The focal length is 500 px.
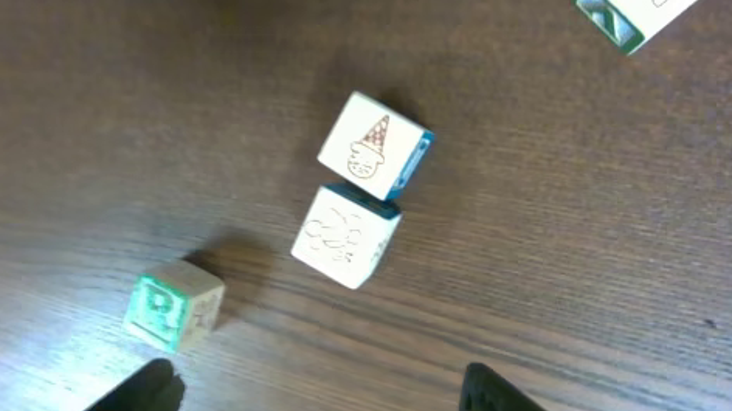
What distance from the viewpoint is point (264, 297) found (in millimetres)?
238

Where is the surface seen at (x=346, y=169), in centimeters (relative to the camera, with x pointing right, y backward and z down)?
(-0.8, -19.0, -1.3)

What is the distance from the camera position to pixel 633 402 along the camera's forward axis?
201 millimetres

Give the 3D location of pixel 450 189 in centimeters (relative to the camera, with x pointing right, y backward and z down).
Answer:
(3.4, -21.1, -0.6)

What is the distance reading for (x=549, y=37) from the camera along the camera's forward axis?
197mm

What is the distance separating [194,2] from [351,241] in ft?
0.466

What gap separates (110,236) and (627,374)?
0.811 ft

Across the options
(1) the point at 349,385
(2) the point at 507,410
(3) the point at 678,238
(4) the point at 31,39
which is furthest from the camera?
(4) the point at 31,39

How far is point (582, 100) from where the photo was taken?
0.197 m

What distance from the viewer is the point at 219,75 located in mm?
234

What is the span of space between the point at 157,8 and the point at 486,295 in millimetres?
205

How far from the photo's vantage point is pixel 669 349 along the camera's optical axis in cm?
19.6

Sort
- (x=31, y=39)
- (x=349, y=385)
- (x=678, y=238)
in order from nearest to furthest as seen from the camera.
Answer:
(x=678, y=238) → (x=349, y=385) → (x=31, y=39)

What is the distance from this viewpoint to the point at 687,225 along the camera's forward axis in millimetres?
191

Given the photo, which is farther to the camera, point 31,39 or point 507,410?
point 31,39

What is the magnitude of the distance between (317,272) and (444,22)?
120 millimetres

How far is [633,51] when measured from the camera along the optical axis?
19.1 centimetres

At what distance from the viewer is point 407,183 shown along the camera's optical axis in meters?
0.215

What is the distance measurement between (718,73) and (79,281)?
0.306m

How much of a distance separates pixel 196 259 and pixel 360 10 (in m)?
0.142

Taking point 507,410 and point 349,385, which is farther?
point 349,385

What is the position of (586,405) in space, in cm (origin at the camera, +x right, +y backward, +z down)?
(8.5, -20.5, 7.8)

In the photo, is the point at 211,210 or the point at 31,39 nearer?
the point at 211,210
